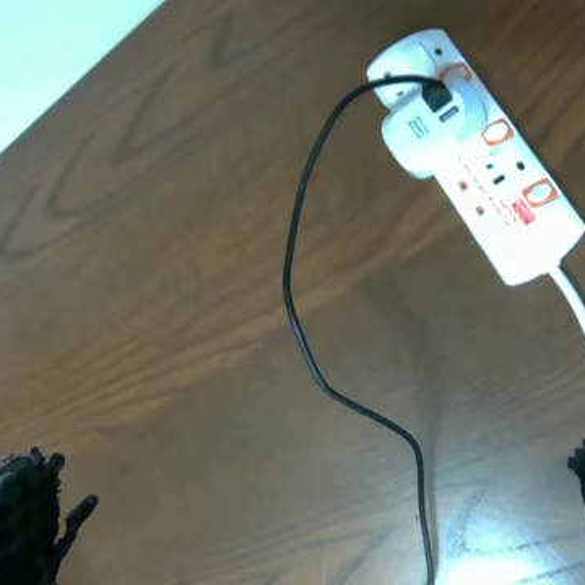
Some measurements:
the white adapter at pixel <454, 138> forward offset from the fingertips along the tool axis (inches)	11.9
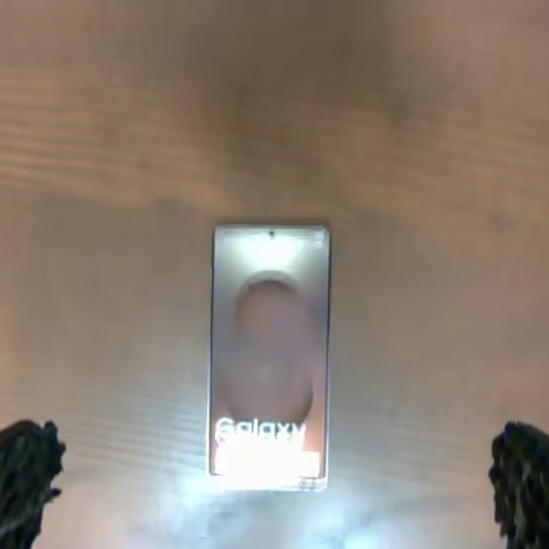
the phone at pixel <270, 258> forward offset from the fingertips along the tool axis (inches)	8.7
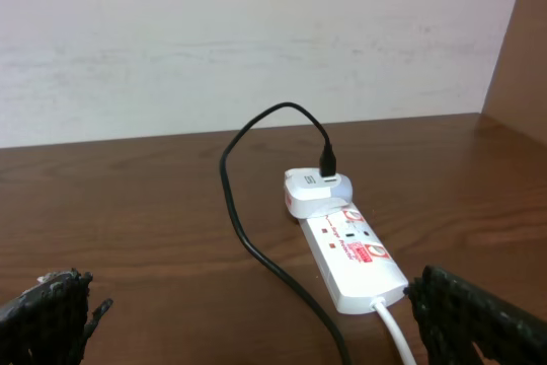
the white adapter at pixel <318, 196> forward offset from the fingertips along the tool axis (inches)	9.2
